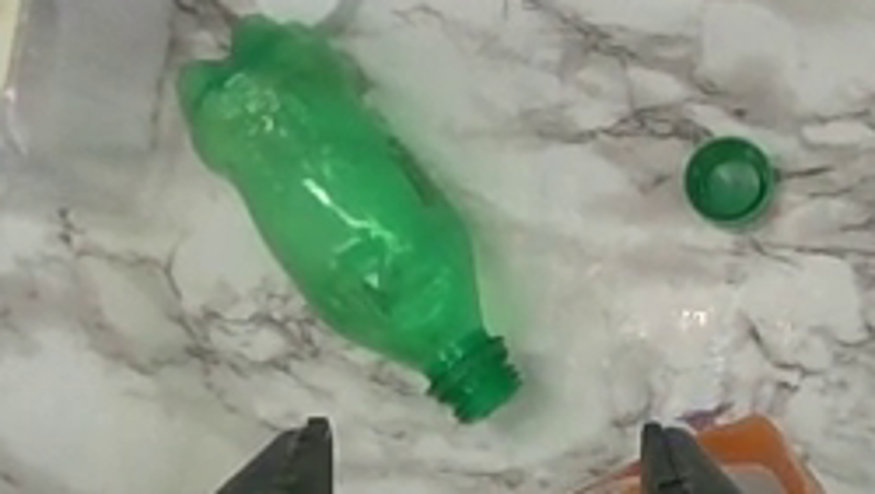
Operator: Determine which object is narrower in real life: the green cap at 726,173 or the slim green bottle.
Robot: the green cap
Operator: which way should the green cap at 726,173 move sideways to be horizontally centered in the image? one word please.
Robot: left
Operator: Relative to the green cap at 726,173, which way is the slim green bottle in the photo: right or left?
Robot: left
